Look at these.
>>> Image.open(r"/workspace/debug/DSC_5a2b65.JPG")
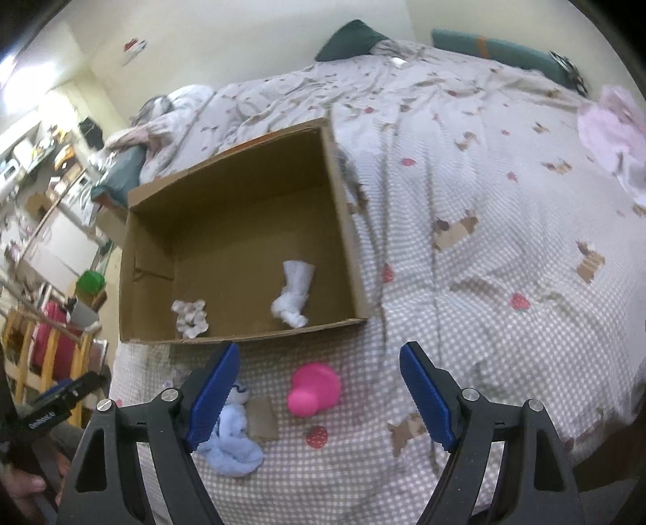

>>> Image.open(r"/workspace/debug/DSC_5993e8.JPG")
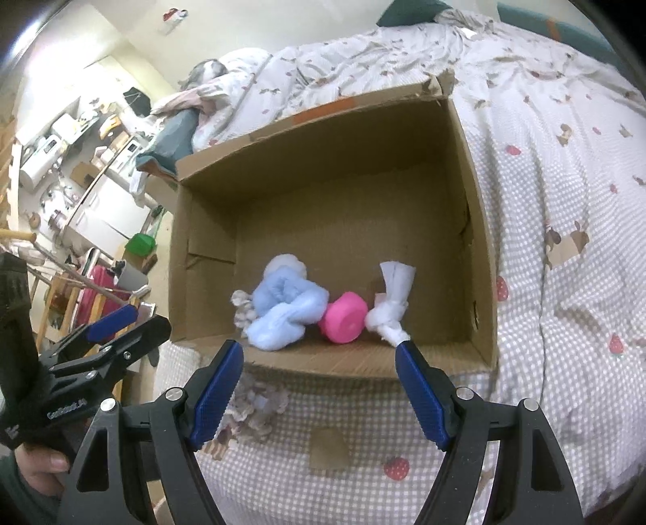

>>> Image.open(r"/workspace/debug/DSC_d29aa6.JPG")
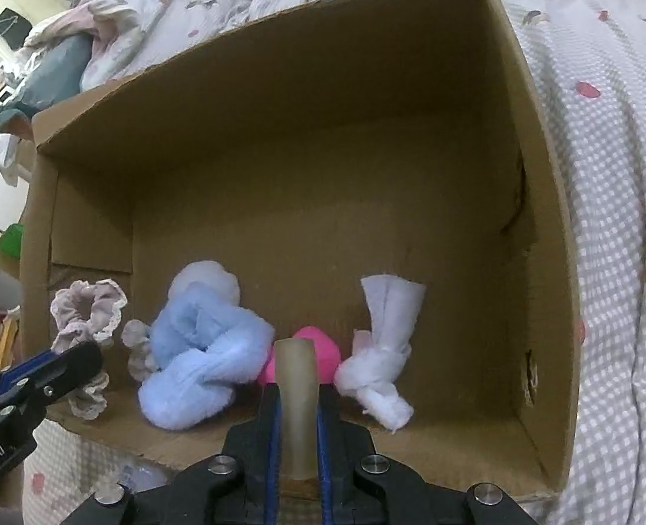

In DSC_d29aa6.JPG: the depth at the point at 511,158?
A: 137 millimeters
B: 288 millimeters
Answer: A
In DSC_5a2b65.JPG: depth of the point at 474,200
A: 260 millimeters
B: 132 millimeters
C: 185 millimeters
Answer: A
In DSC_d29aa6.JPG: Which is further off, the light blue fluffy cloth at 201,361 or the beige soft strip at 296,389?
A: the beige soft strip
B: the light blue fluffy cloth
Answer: B
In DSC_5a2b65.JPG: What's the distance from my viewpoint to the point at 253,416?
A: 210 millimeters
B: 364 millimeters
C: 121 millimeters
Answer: A
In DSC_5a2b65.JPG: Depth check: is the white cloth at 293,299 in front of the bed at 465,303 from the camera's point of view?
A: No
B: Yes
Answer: A
